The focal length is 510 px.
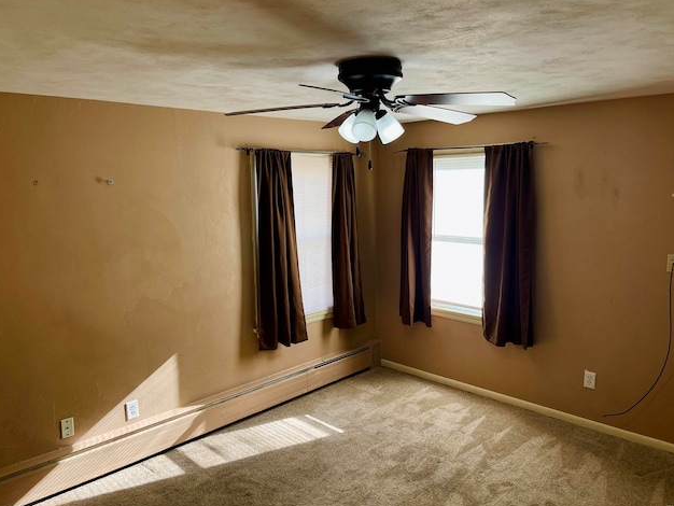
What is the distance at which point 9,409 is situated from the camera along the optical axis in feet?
9.42

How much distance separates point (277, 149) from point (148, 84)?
1.47 meters

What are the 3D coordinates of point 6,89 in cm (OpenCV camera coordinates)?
(-175, -86, 268)

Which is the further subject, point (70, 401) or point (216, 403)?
point (216, 403)

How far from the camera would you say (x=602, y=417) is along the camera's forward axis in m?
3.62

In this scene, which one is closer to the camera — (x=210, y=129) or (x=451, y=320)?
(x=210, y=129)

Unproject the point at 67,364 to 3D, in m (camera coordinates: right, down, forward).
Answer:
(-1.62, 0.67, 3.05)

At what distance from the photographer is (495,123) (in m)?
3.91

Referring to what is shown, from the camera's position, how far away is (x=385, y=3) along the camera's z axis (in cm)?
147

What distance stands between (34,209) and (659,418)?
4132 mm

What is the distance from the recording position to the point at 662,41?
190 cm

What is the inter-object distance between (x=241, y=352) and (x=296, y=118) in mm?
1918

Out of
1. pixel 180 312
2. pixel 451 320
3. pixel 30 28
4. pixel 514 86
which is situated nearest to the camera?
pixel 30 28

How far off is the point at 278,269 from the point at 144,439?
1.49 metres

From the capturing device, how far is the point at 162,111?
3.35m

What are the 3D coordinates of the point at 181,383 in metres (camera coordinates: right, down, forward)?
(-1.11, 0.93, 3.61)

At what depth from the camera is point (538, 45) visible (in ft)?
6.34

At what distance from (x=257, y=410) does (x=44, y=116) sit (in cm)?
254

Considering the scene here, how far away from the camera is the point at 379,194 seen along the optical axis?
15.7ft

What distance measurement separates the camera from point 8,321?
2.82 m

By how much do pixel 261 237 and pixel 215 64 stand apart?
6.01 feet

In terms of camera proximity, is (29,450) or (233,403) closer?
(29,450)

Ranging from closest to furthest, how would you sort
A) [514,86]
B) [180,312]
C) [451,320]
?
[514,86] → [180,312] → [451,320]
